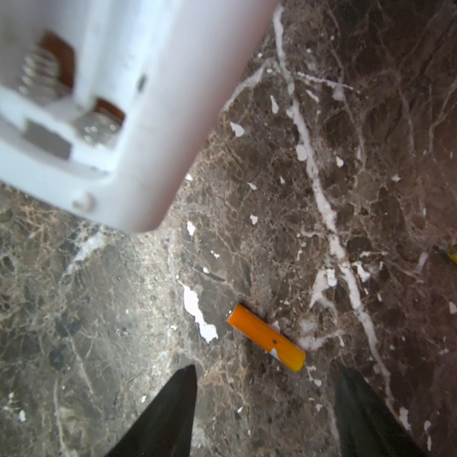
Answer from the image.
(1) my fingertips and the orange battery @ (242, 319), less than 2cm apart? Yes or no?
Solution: No
